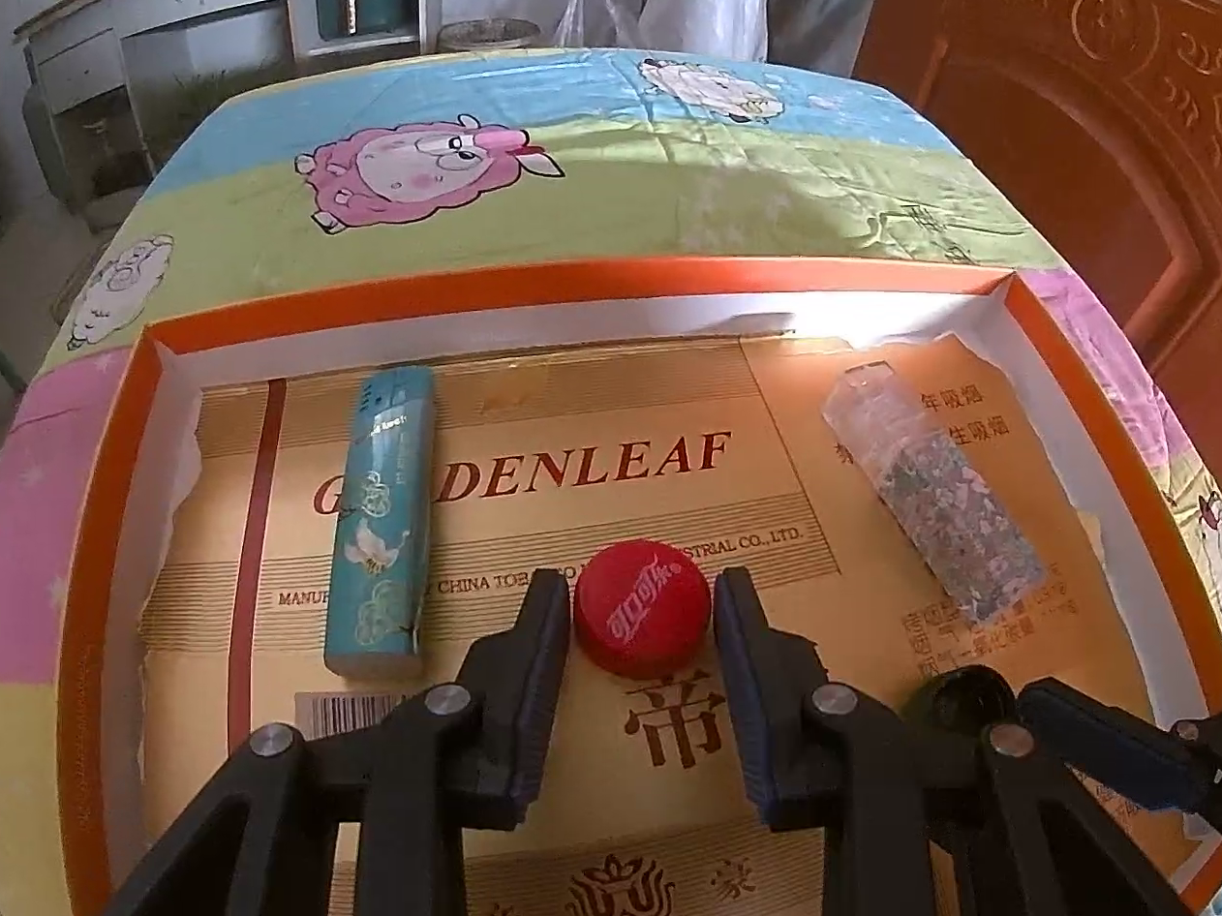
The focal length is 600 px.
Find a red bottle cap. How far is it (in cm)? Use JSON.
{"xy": [643, 624], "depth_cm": 11.4}
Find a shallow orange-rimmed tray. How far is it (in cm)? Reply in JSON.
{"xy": [556, 285], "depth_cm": 15.8}
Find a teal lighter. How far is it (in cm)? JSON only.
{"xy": [381, 522], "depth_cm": 12.2}
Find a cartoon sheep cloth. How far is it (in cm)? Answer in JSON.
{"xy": [420, 168], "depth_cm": 24.1}
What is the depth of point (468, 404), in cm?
16.1
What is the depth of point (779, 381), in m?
0.18
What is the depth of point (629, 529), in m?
0.14
